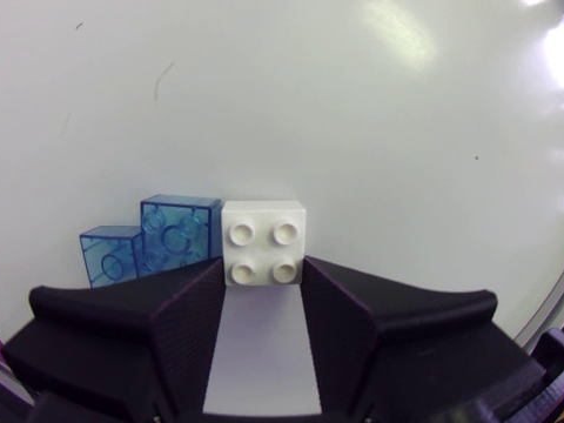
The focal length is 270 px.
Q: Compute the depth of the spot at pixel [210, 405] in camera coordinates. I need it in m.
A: approx. 0.146 meters
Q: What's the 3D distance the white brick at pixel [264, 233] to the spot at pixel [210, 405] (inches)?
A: approx. 5.6 inches
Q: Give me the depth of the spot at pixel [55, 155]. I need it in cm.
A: approx. 10.8 centimeters
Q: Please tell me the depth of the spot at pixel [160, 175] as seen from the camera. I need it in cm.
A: approx. 11.3 centimeters
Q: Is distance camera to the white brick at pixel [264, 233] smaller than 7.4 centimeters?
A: no
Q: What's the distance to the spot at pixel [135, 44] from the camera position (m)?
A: approx. 0.099 meters
